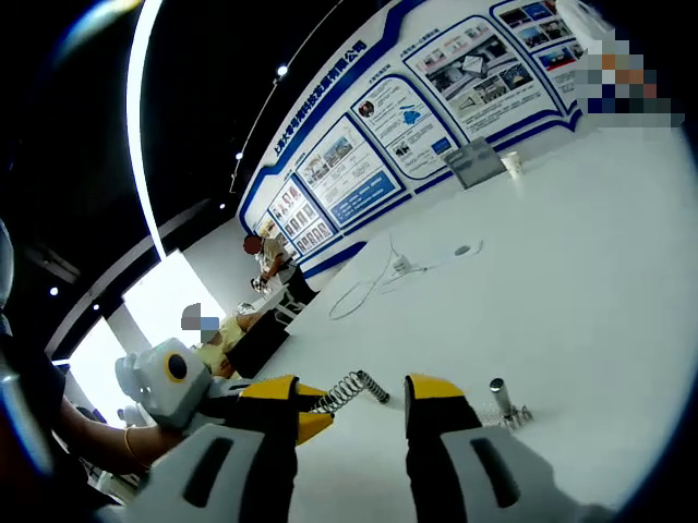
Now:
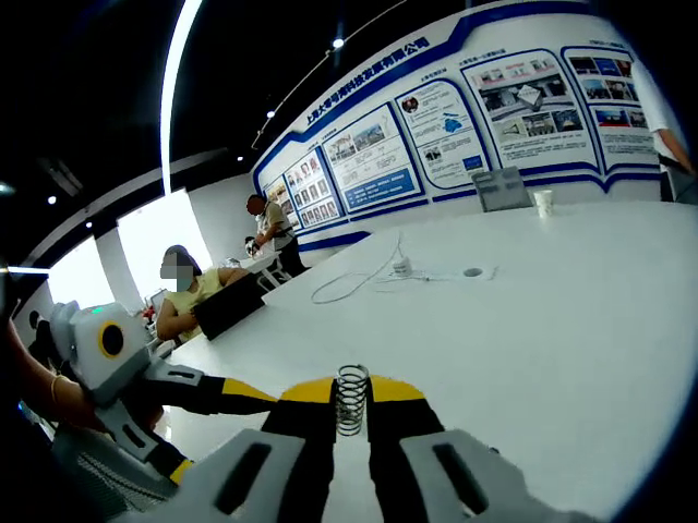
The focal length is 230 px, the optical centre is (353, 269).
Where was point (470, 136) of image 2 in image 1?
[431, 122]
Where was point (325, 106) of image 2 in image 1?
[288, 133]
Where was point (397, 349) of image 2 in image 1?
[412, 335]
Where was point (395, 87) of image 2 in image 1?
[348, 96]
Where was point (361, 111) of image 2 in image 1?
[323, 129]
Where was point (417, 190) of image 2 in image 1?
[397, 187]
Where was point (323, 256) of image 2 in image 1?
[329, 276]
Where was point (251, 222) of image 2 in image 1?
[251, 264]
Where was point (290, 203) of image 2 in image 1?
[283, 235]
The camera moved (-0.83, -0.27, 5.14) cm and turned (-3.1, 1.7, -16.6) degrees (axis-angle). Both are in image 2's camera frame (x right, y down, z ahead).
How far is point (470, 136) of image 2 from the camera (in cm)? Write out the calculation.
Same point in image 1: (431, 122)
Lens distortion: too large to triangulate
Depth by eye ≈ 159.4 cm
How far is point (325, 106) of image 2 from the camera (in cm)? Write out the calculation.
Same point in image 1: (288, 133)
Lens distortion: too large to triangulate
Depth by eye ≈ 241.9 cm
